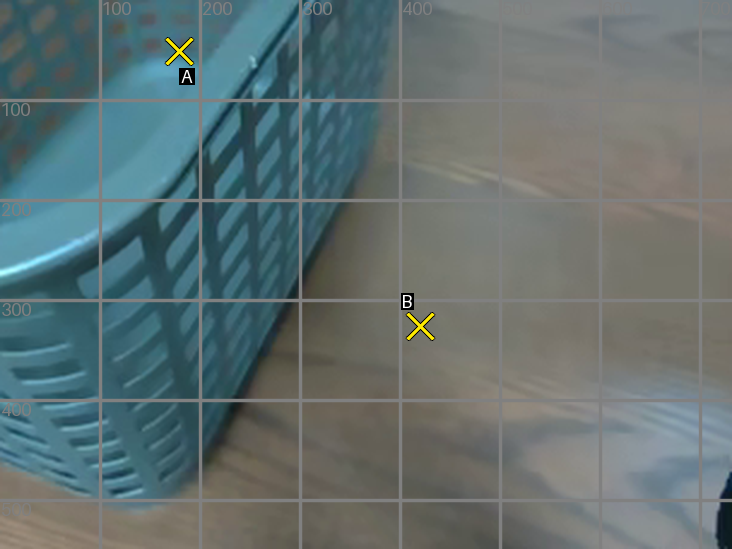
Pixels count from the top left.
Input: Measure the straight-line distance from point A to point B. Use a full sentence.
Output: A straight line from point A to point B would be 33.8 cm long.
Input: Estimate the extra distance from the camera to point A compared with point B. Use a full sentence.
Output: Subtracting the depth of point B from that of point A gives 14.5 cm.
